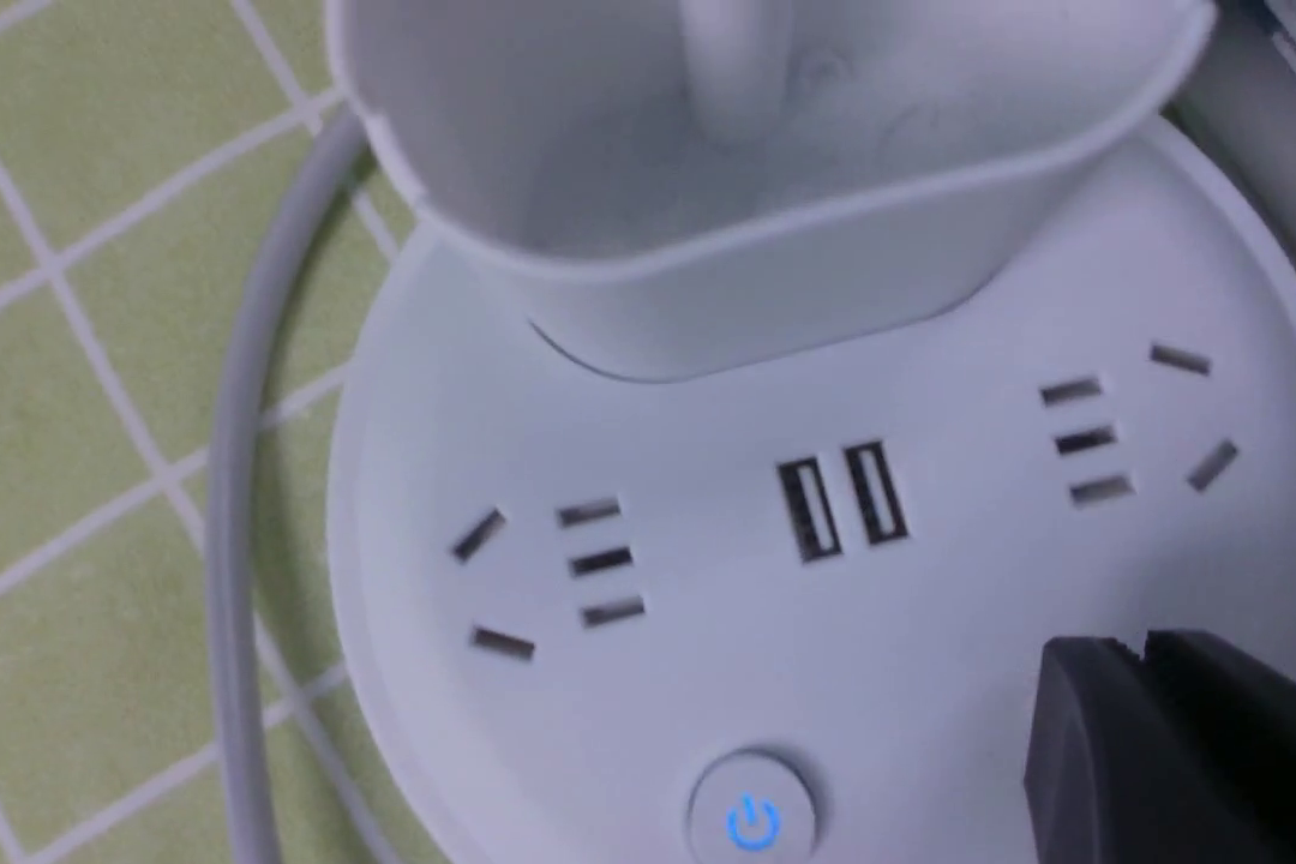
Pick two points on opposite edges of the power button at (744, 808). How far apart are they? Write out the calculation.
Real size ≈ 1.5 cm
Edge pixels: (690, 808), (812, 808)
Size in pixels = 812 − 690 = 122 px
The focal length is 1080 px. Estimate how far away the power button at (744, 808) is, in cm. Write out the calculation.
Distance = focal length × real size ÷ size in pixels = 1080 × 1.5 ÷ 122 = 13.3 cm
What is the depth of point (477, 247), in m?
0.08
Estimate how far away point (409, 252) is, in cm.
14.1
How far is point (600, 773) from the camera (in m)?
0.13
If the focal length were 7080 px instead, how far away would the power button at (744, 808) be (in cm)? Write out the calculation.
Distance = focal length × real size ÷ size in pixels = 7080 × 1.5 ÷ 122 = 87.0 cm
